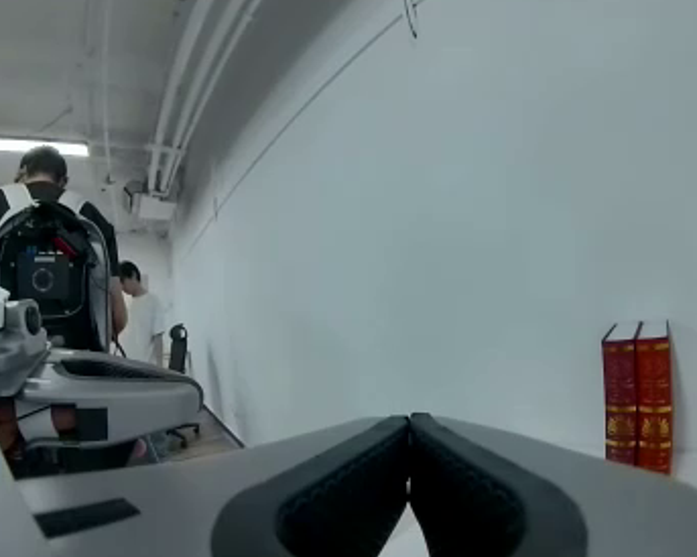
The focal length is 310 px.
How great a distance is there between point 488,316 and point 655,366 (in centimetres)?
40.3

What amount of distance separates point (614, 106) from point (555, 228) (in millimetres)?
289

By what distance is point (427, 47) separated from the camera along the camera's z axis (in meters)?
0.80

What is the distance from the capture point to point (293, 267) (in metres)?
1.48

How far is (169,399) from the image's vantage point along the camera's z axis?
0.563 ft

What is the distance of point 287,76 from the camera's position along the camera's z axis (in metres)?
1.59

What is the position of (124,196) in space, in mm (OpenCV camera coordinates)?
(-2927, -1016, 3612)

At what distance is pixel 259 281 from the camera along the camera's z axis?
1.83m

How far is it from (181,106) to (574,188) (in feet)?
8.37

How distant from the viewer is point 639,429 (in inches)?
11.86

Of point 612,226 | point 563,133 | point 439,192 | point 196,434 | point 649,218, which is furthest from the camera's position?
point 196,434

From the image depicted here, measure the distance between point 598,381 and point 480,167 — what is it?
560 mm

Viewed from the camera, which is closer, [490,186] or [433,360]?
[490,186]

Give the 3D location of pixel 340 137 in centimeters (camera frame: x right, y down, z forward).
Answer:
(-4.5, -56.2, 116.9)

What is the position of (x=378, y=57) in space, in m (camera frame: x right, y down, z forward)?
(0.085, -0.814, 0.984)

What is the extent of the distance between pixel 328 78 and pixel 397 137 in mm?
616

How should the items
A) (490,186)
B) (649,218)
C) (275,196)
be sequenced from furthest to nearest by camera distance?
(275,196) → (490,186) → (649,218)

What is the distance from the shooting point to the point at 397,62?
90.9 centimetres

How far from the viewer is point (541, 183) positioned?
56.3 centimetres

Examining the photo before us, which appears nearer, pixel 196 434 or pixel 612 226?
pixel 612 226

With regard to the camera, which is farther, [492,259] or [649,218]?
[492,259]

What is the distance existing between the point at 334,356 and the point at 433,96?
3.247 ft

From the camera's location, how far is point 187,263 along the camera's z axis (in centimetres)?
376.5
